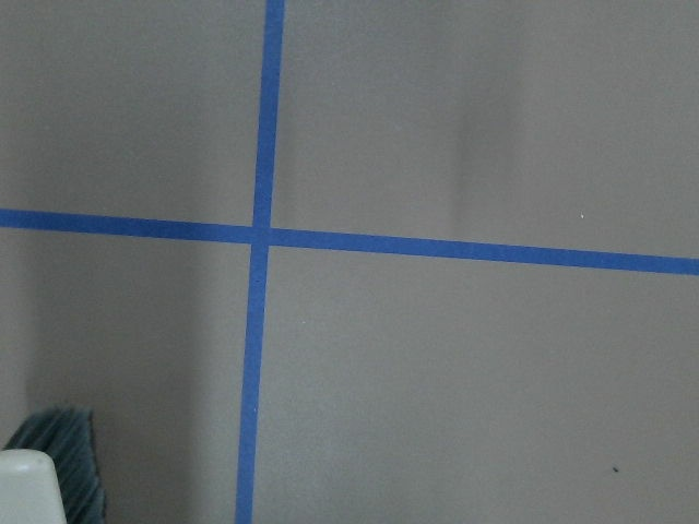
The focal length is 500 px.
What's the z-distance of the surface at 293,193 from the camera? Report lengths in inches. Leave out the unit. 11.3
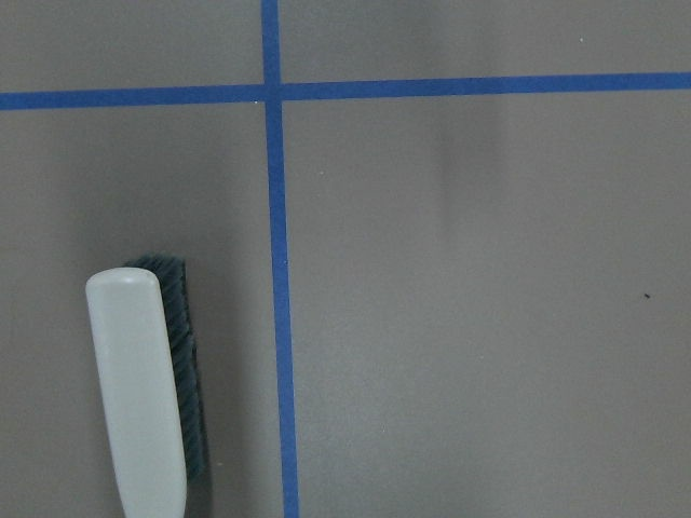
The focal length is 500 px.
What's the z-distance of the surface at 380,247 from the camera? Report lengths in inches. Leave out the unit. 12.3
